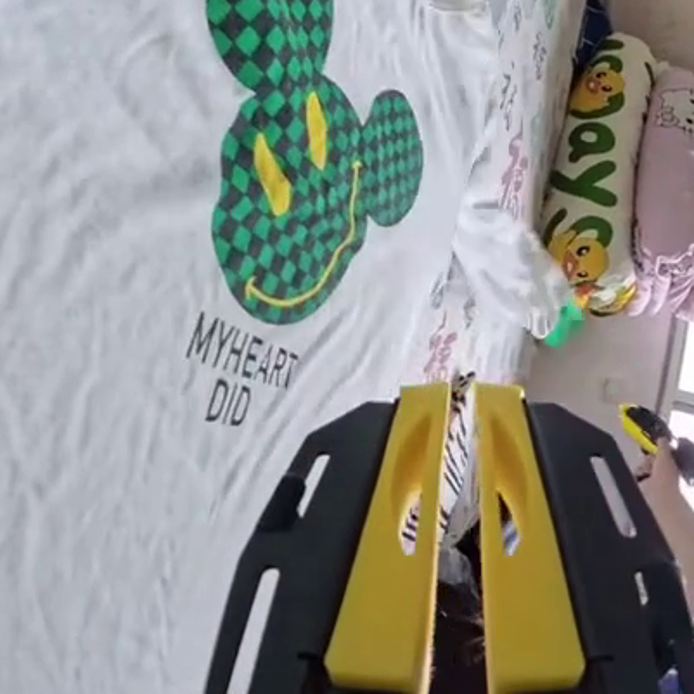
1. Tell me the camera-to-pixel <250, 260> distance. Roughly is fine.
~28 cm
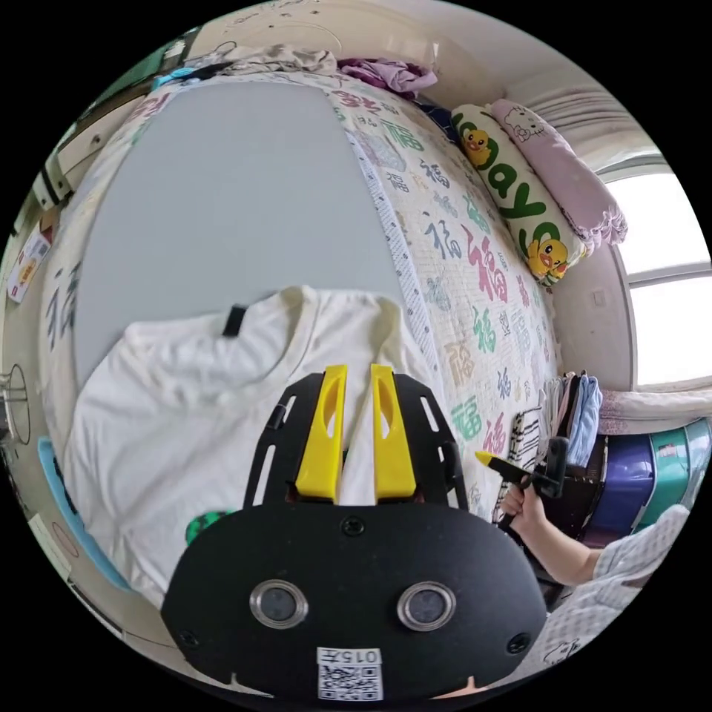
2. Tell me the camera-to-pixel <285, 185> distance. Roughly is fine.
~20 cm
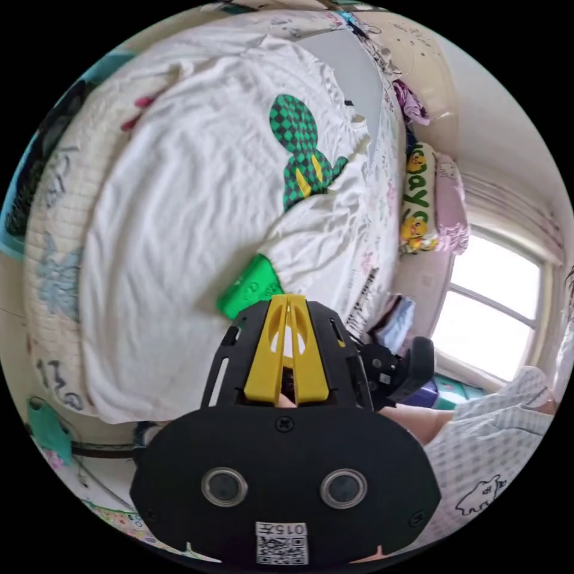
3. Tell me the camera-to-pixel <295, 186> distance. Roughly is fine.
~22 cm
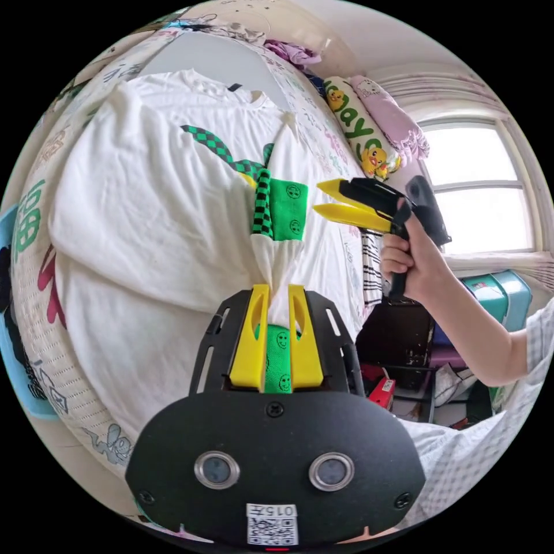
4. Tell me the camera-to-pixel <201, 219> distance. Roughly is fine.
~15 cm
